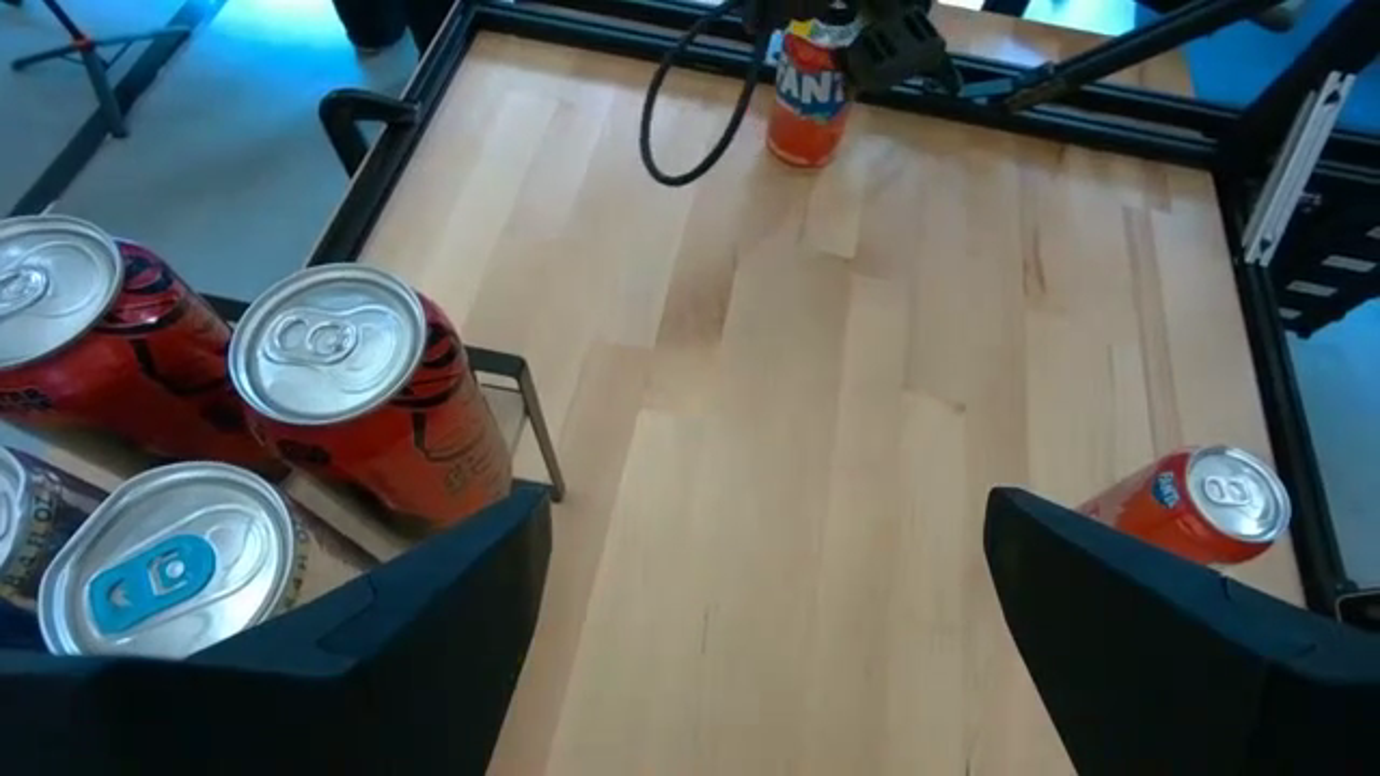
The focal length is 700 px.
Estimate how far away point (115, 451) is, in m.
0.213
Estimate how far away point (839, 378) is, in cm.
51.8
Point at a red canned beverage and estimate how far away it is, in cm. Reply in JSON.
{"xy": [356, 386], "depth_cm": 19.5}
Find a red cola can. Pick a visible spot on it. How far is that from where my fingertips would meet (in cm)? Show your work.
Where the fingertips would meet: pixel (761, 517), depth ≈ 11.0 cm
Red cola can: pixel (113, 337), depth ≈ 20.0 cm
Ahead = object depth − fingertip depth = 20.0 − 11.0 = 9.0 cm
Right of the fingertips ≈ -17.9 cm
Down from the fingertips ≈ -3.6 cm
Straight-line distance = √(ahead² + right² + down²) = √(9.0² + (-17.9)² + (-3.6)²) = 20.4 cm
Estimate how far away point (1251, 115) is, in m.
0.608
